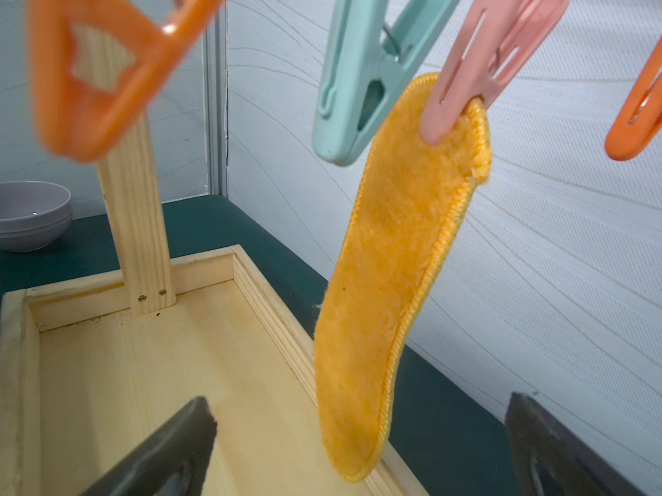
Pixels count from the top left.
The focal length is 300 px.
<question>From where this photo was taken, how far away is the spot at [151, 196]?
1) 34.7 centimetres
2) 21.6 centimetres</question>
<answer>1)</answer>
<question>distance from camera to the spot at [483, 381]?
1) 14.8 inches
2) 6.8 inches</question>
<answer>1)</answer>
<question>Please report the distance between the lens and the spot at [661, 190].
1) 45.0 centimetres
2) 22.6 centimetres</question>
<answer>2)</answer>
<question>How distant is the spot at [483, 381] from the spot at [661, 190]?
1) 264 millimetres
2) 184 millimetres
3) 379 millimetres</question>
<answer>1)</answer>
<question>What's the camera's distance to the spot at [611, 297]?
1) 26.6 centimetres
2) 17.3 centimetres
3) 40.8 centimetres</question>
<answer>1)</answer>
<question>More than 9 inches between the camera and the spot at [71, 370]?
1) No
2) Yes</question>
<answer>2)</answer>
